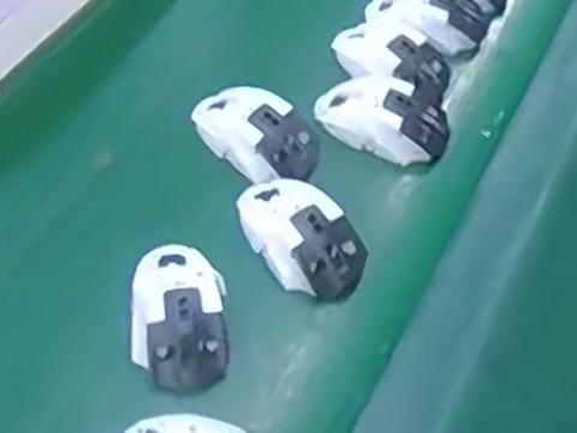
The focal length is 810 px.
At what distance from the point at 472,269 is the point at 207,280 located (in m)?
0.205

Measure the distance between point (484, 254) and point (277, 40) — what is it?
1.118ft

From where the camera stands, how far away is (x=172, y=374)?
1.827ft

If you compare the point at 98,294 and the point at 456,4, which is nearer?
the point at 98,294

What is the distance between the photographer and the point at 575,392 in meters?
0.557

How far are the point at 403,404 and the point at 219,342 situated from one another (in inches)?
5.24

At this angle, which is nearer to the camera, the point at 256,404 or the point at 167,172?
the point at 256,404

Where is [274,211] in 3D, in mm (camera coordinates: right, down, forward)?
(-11, -4, 633)

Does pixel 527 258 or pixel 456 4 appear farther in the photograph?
pixel 456 4

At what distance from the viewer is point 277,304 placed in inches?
23.82

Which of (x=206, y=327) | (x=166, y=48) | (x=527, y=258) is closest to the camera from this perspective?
(x=206, y=327)

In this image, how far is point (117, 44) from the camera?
0.764 meters

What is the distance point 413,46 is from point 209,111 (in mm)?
196

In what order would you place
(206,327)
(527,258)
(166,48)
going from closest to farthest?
(206,327), (527,258), (166,48)

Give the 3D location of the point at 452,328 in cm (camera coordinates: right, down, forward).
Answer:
(11.9, 8.1, 58.9)

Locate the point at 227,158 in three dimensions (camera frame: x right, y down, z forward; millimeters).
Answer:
(-51, -48, 672)

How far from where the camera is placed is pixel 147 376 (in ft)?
1.847

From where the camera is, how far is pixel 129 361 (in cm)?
56.0

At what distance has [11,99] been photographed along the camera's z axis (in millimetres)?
709

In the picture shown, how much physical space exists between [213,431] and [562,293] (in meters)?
0.282

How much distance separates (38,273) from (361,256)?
0.240 metres

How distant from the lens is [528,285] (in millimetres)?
613

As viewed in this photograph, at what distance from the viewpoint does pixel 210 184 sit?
26.18 inches
